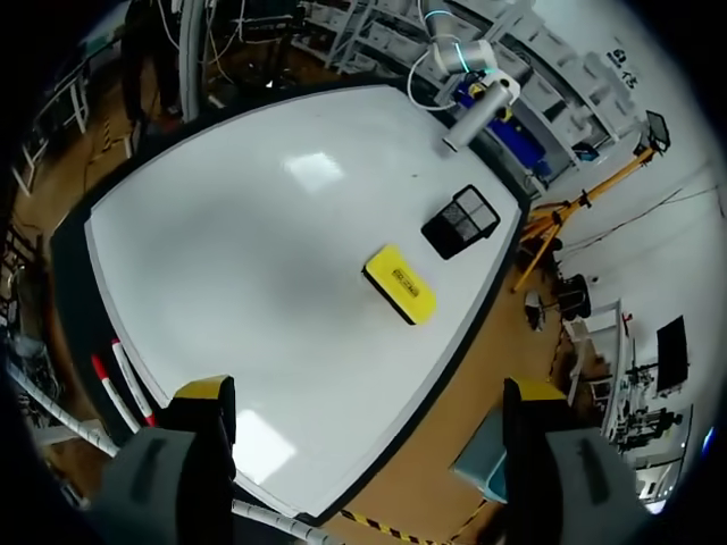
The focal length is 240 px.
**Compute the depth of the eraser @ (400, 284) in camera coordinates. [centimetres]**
31.5cm

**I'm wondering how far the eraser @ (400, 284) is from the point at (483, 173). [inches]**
19.3in

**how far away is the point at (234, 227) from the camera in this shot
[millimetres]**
282mm

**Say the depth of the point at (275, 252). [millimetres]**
293mm

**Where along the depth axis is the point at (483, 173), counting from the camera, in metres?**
0.575m

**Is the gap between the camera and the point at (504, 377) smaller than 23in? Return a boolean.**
false

